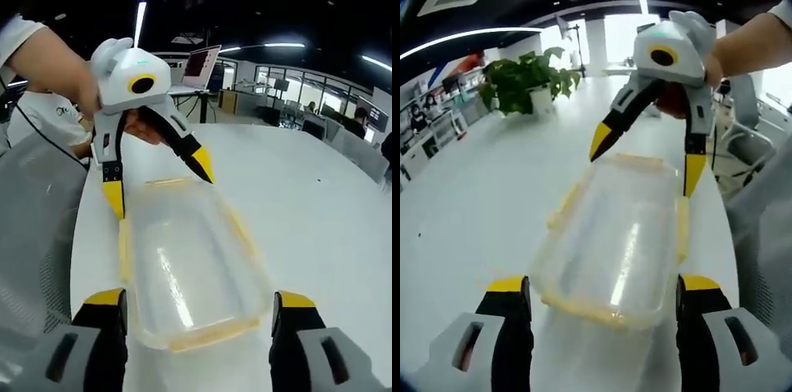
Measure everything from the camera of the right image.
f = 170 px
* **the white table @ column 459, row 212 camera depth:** 27.5 centimetres
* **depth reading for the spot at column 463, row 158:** 47.3 centimetres
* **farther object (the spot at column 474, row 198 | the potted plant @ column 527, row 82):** The potted plant @ column 527, row 82
